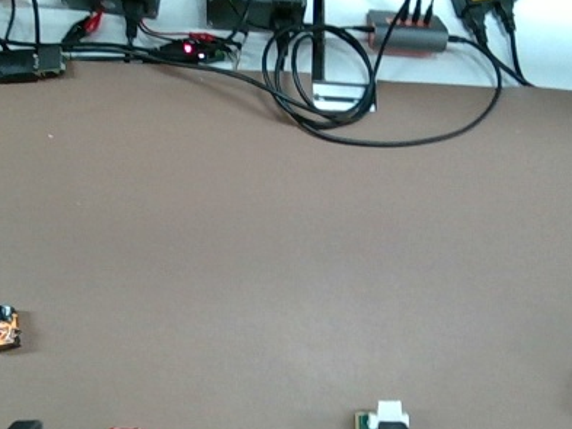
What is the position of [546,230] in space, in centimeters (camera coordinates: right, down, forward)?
(30.7, 2.0, 68.0)

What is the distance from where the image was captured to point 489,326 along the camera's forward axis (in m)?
0.63

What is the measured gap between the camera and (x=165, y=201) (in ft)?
2.08

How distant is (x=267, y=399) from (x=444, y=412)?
0.624ft

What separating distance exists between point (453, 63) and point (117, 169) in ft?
1.45

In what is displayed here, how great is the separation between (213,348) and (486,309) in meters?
0.31

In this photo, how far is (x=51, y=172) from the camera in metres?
0.63

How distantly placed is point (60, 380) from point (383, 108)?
48.4 centimetres

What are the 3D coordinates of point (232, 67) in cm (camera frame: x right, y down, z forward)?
(-6.7, -17.9, 69.8)

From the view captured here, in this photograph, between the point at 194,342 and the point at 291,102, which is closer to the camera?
the point at 194,342

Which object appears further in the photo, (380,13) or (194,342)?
(380,13)

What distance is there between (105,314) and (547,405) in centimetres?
48.7

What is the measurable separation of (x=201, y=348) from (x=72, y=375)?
0.446 feet

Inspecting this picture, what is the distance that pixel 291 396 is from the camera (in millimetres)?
582

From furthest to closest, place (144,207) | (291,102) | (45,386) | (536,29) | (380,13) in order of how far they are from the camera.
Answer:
(536,29), (380,13), (291,102), (144,207), (45,386)

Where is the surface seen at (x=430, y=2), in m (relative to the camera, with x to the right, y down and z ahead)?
(0.187, -0.277, 0.763)

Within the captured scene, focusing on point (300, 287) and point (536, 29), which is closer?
point (300, 287)

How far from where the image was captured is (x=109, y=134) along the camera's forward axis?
652mm

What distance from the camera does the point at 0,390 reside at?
547mm

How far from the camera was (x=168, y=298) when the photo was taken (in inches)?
23.62

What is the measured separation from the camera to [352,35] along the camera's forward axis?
728 millimetres

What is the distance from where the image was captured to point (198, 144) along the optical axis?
66.2cm

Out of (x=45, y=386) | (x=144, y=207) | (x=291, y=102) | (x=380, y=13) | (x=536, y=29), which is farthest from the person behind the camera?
(x=536, y=29)
